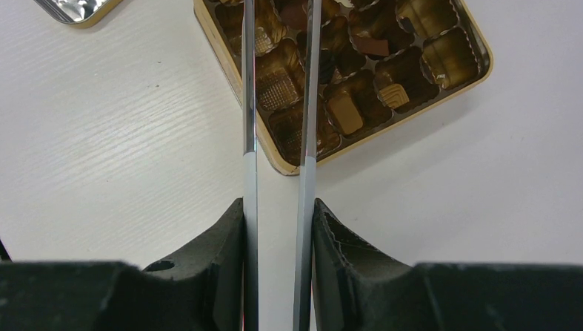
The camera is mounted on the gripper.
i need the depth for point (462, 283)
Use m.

0.033m

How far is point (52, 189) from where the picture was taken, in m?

0.246m

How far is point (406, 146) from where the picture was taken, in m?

0.288m

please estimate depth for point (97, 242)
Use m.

0.247m

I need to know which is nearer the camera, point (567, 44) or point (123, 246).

point (123, 246)

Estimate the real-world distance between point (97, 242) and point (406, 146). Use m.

0.270m

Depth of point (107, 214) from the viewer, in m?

0.250m

